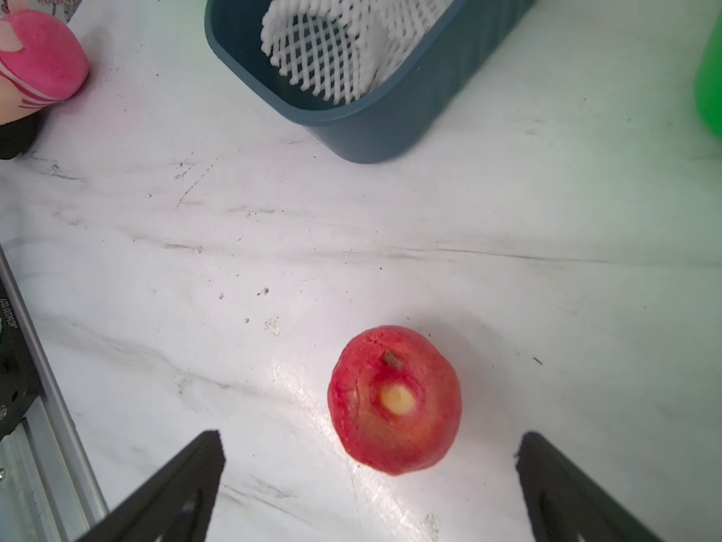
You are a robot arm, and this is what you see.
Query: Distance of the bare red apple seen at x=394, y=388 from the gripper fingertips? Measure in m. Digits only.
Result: 0.028
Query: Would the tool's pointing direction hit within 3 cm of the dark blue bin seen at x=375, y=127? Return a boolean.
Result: False
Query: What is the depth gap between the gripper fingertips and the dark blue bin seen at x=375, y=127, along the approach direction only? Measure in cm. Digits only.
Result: 11.8
